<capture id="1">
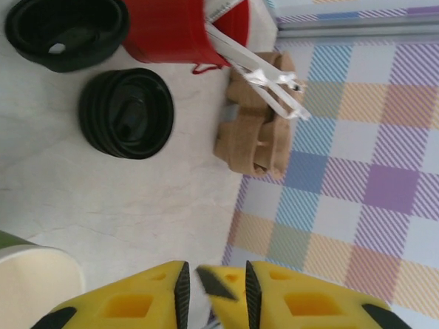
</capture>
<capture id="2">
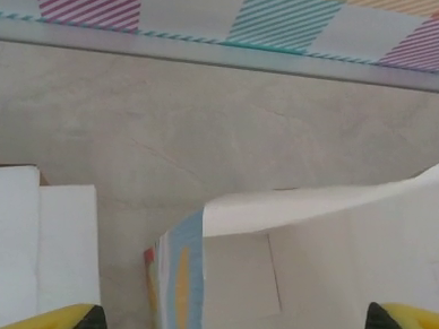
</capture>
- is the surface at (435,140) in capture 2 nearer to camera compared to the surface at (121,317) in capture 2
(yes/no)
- no
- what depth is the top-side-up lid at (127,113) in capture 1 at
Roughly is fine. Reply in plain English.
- About 0.30 meters from the camera.
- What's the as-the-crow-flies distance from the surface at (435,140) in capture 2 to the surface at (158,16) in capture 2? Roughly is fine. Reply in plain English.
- Around 0.31 meters.
